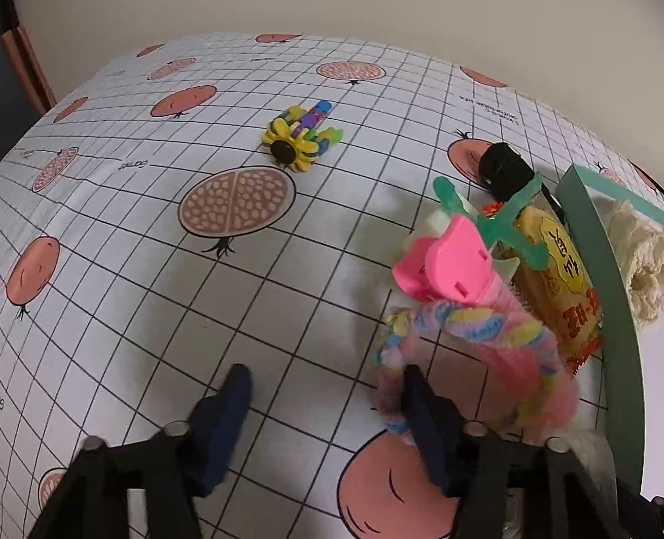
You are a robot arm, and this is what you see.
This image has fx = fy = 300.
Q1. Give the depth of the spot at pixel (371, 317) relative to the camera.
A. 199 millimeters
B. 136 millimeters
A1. B

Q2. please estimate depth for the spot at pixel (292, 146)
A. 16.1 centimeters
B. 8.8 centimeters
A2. A

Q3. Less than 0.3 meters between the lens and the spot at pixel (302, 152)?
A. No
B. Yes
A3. B

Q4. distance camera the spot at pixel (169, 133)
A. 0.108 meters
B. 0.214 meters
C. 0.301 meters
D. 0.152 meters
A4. B

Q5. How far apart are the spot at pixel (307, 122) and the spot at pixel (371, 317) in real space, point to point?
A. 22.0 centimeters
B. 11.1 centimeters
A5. B

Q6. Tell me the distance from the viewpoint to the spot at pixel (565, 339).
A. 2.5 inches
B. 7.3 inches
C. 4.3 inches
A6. C

